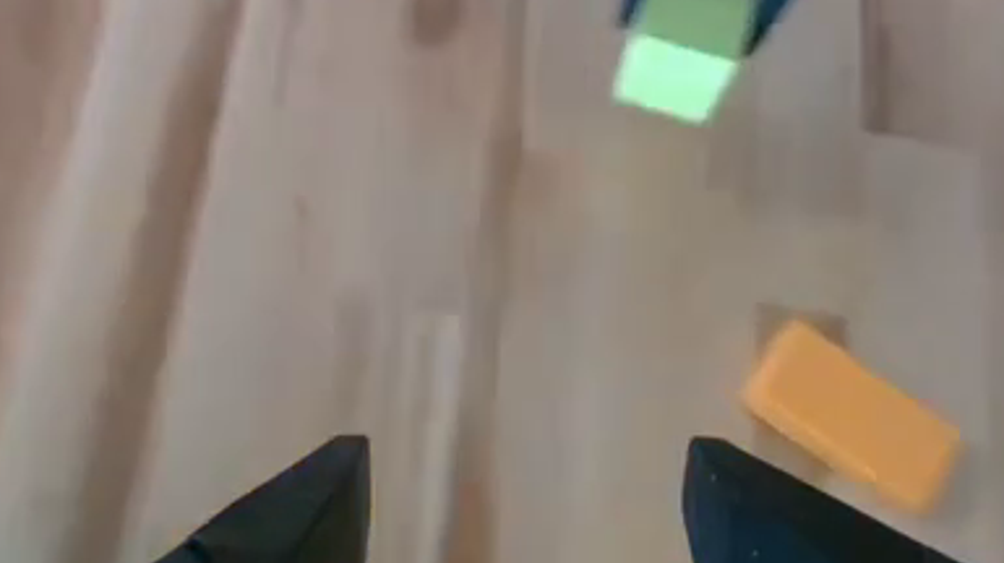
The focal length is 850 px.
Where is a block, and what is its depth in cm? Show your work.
Position in the image: (820, 400)
Opposite edges: (763, 358), (946, 483)
Size in pixels = sqrt((946 - 763)^2 + (483 - 358)^2) = 222 px
Real size: about 6.7 cm
Distance from the camera = focal length * real size / size in pixels = 850 * 6.7 / 222 = 25.7 cm
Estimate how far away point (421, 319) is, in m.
0.265
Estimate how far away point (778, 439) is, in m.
0.268
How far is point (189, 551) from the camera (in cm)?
7.2
